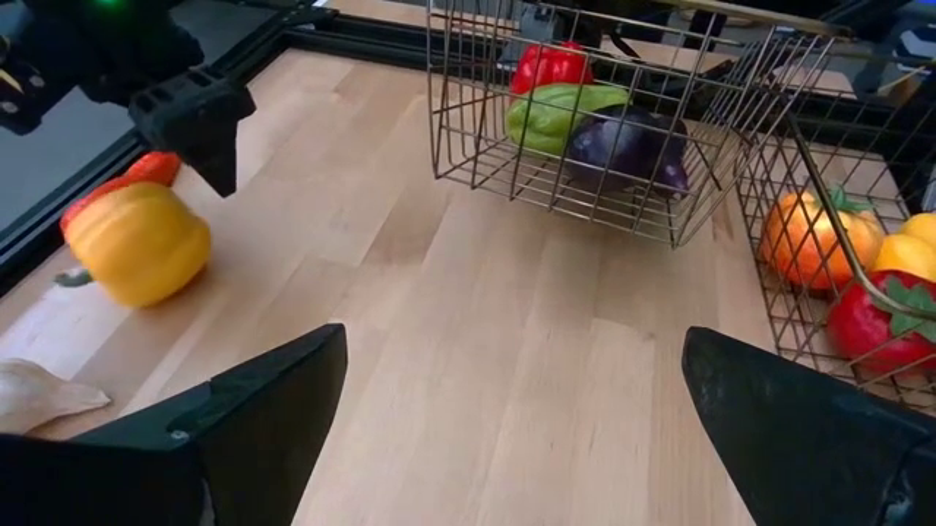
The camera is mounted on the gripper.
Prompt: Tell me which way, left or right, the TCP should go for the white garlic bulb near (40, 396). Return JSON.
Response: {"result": "left"}

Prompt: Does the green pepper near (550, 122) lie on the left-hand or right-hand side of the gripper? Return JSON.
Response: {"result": "right"}

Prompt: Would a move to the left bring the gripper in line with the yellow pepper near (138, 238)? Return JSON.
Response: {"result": true}

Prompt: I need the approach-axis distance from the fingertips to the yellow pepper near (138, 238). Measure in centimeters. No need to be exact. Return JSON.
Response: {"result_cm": 21}

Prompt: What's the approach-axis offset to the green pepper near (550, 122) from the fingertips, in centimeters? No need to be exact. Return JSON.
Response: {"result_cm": 29}

